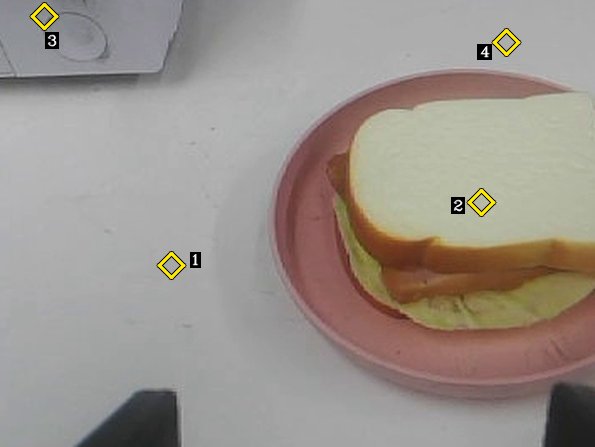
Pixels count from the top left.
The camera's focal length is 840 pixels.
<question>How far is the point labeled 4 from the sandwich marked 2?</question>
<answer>20.1 cm</answer>
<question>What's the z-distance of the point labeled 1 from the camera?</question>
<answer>45.5 cm</answer>
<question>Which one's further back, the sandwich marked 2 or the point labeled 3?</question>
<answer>The point labeled 3</answer>
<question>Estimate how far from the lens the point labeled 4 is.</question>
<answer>55.4 cm</answer>
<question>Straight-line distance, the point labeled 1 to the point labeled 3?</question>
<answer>17.0 cm</answer>
